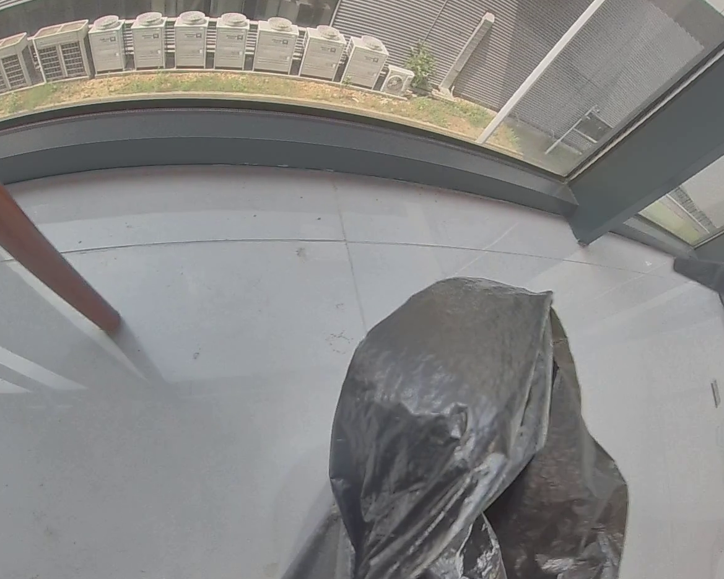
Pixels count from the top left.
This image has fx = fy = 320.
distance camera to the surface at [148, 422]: 28 cm
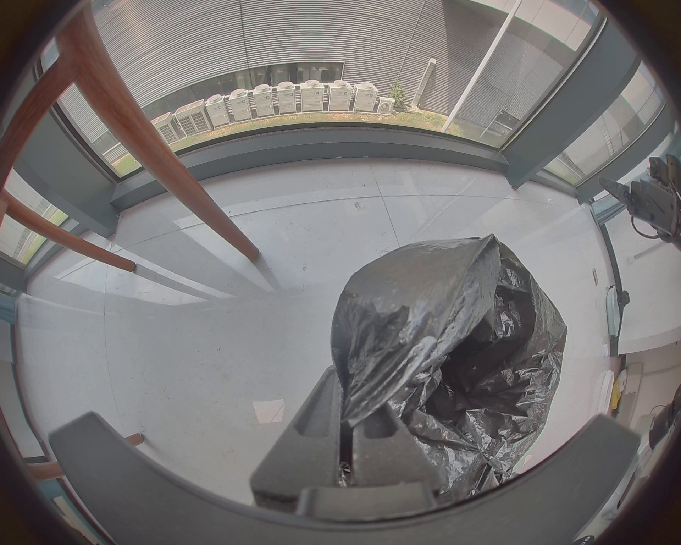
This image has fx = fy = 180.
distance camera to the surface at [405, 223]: 42 cm
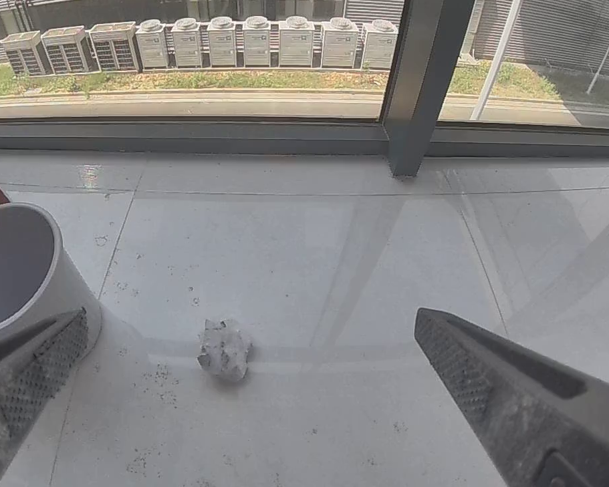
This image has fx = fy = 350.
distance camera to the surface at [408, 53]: 70 cm
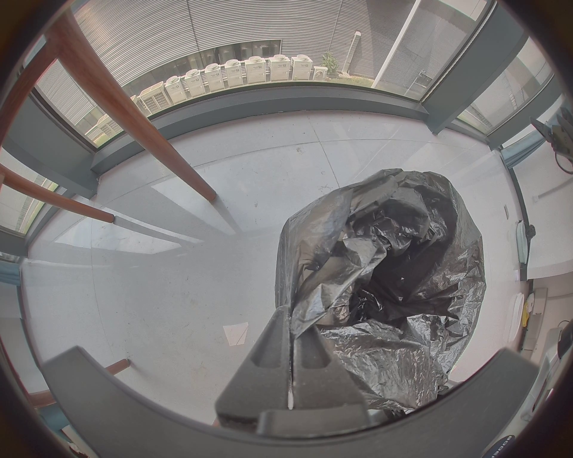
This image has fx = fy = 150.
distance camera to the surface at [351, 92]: 42 cm
